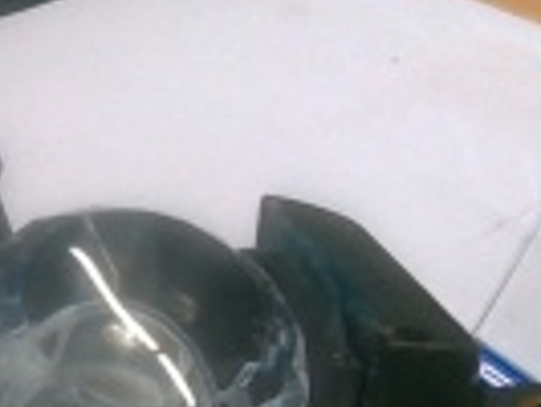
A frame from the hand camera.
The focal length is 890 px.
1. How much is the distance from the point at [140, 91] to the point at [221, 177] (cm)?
7.8 cm
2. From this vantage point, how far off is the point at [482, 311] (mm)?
312 mm
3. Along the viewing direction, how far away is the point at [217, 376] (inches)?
3.4 in
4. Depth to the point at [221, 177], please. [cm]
36.2 cm
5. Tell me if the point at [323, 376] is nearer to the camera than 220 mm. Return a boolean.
true
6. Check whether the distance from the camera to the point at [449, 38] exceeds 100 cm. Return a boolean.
false
